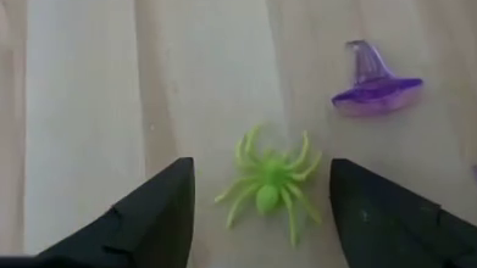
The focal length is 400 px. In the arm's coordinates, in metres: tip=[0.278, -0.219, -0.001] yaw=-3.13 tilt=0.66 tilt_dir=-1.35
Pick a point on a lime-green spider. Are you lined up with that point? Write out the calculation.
Lime-green spider: pixel (268, 189)
Going straight down, the gripper lands at: (266, 178)
Error right in the image ≈ 0.001 m
Error up in the image ≈ -0.003 m
Image right, in the arm's axes = (cos(yaw), sin(yaw)) = (cos(-3.13), sin(-3.13)) = (-1.000, -0.012)
Image up, in the arm's axes = (-sin(yaw), cos(yaw)) = (0.012, -1.000)
Move = error right × image right + error up × image up = 0.001 × (-1.000, -0.012) + (-0.003) × (0.012, -1.000) = (-0.001, 0.003) m
Goal = tip + move = (0.278, -0.219) + (-0.001, 0.003) = (0.277, -0.216) m
Length of the move = √((-0.001)² + 0.003²) = 0.003 m
Lined up (within 0.02 m)? 0.003 < 0.02, so yes
